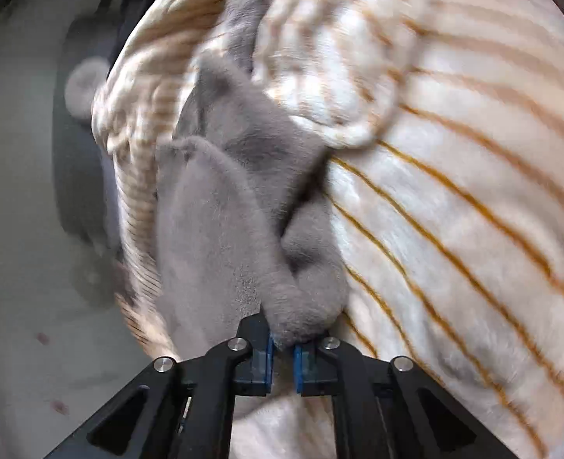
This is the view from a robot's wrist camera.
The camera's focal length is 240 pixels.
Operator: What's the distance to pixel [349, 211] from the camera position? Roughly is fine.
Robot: 10 cm
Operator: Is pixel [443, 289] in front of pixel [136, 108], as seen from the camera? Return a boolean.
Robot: true
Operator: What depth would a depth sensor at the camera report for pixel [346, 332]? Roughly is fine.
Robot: 11 cm
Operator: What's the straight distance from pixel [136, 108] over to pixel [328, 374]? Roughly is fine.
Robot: 32 cm
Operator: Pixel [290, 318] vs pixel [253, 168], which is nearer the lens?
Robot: pixel [290, 318]
